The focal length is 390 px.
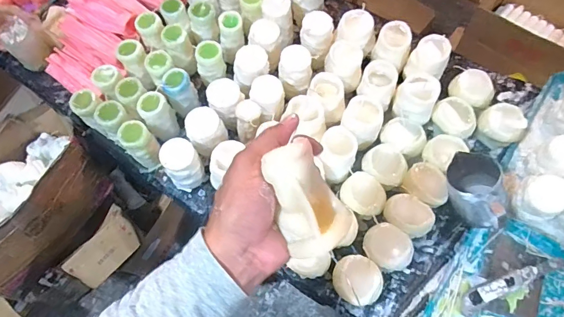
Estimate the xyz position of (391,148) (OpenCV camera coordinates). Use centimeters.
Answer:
(19.3, -1.7, 68.5)

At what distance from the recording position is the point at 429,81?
2.219 ft

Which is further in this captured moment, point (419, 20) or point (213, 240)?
point (419, 20)

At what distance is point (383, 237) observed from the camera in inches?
24.25

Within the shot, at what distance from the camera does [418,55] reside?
0.72 m

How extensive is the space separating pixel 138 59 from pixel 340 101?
398 mm

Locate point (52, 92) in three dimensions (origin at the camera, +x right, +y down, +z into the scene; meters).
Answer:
(-0.496, -0.143, 0.842)

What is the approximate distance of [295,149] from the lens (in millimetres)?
283

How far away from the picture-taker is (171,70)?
2.350 ft

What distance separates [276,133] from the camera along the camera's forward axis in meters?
0.32

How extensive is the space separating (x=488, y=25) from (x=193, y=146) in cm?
97.6

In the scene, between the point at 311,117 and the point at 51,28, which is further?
the point at 51,28

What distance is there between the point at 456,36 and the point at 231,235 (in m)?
1.32

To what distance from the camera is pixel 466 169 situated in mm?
684

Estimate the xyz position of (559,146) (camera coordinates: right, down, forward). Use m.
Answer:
(0.446, -0.020, 0.628)

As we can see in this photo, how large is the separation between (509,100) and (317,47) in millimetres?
399

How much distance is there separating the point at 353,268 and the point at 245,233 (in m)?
0.35

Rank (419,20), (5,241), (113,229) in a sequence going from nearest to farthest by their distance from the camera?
1. (5,241)
2. (113,229)
3. (419,20)

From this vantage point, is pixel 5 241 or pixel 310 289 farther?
pixel 5 241

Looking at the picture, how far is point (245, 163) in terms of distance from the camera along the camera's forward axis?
0.999ft

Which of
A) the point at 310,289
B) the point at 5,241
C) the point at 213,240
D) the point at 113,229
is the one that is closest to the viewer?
the point at 213,240

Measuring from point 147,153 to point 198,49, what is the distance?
21.7cm

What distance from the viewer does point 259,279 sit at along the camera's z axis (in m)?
0.31
